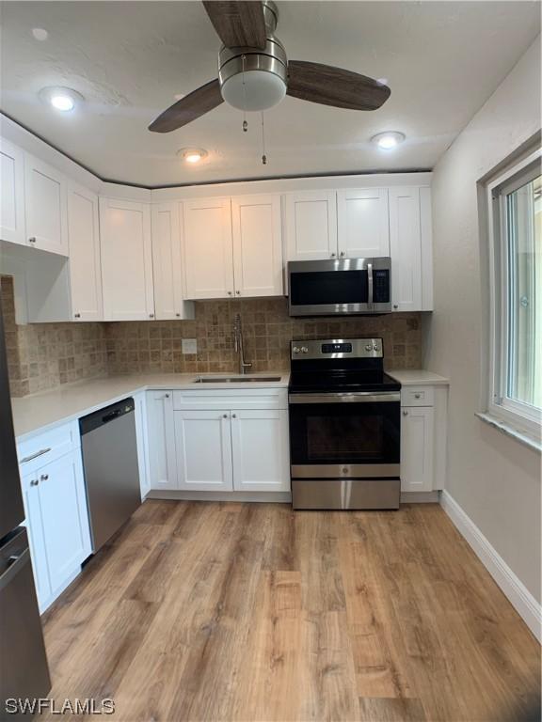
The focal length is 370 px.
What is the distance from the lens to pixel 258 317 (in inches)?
121

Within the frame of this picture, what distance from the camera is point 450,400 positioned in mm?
2379

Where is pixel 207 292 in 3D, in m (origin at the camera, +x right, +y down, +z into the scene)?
(-0.48, -0.52, 2.79)

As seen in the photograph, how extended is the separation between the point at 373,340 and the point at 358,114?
1.51m

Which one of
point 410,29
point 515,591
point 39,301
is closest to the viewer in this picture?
point 410,29

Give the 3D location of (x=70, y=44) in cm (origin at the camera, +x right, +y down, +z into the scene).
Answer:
(-75, -118, 137)

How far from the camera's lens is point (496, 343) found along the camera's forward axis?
186cm

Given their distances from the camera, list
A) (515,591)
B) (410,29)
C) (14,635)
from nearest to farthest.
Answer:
(14,635)
(410,29)
(515,591)

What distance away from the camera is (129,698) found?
1289 millimetres

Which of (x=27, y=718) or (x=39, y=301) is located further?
(x=39, y=301)

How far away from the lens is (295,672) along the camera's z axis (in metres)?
1.36

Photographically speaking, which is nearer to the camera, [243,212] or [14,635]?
[14,635]

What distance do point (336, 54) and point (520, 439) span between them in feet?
5.70

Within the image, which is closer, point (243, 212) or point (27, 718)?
point (27, 718)

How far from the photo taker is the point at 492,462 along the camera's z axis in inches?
72.4

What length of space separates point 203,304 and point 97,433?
1.44 meters

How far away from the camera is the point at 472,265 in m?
1.99

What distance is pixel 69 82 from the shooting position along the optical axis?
1.55m

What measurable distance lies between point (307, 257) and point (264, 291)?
1.31 ft

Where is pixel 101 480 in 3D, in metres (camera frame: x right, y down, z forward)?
(-0.96, 0.68, 2.08)

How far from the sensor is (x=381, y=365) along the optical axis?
112 inches

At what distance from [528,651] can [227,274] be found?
2579 mm

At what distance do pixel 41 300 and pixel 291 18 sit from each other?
2077 mm
